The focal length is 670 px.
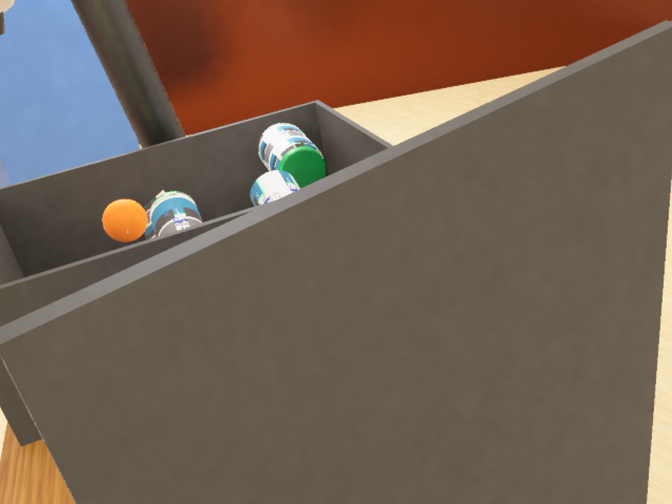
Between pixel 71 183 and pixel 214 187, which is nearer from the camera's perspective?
pixel 71 183

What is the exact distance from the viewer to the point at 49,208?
1.134 metres

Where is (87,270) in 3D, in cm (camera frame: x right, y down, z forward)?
(-29.7, 2.2, 79.8)

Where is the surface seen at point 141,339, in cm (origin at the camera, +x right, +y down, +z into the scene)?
(-12.2, 5.5, 41.7)

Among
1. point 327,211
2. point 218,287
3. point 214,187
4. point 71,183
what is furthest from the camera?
point 214,187

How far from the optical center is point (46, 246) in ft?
3.796

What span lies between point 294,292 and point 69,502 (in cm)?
46.6

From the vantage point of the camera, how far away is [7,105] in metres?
2.483

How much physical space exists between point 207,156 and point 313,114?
0.211m

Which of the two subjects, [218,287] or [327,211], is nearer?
[218,287]

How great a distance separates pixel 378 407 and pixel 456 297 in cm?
12.1

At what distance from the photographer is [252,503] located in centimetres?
51.9

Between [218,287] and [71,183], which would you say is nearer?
[218,287]

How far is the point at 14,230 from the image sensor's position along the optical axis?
112.7 centimetres

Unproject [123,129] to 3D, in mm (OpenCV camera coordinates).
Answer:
(-886, -510, 2778)

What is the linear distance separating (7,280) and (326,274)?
74.0 centimetres

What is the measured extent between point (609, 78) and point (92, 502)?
1.917ft

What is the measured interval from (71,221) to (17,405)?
40.9cm

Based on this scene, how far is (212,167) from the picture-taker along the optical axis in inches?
47.54

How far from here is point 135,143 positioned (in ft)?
9.277

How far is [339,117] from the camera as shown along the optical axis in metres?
1.124

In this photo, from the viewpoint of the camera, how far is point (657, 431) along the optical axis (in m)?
1.630

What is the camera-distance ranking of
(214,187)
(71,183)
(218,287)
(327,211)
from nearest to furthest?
(218,287) < (327,211) < (71,183) < (214,187)
